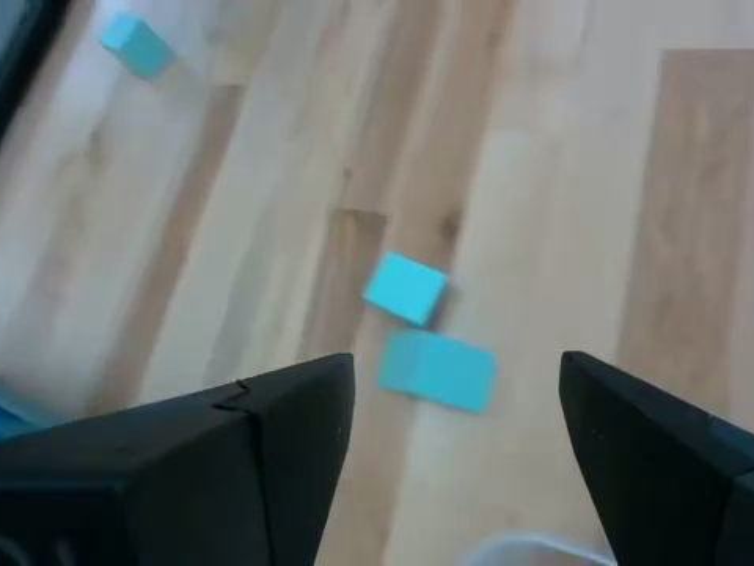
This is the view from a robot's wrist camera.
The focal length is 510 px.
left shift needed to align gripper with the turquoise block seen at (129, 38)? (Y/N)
Y
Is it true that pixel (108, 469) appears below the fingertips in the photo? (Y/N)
Y
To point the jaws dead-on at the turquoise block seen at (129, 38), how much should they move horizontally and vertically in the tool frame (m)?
0.215 metres to the left / 0.101 metres up
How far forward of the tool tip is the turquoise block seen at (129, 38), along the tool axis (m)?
approximately 0.310 metres
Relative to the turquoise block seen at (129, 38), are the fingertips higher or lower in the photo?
lower
